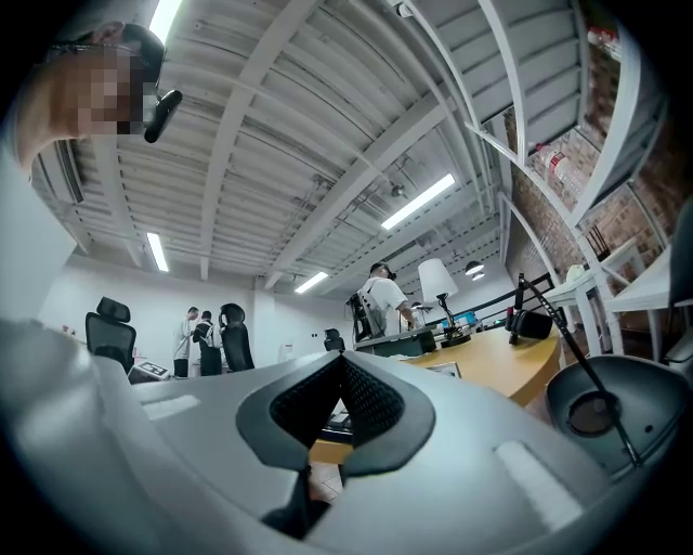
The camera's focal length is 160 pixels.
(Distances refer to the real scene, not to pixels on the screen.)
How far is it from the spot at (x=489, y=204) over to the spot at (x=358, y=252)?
Around 10.5 ft.
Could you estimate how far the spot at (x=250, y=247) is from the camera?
It's roughly 11.1 ft from the lens.
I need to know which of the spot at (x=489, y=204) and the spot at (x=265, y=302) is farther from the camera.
Farther: the spot at (x=265, y=302)
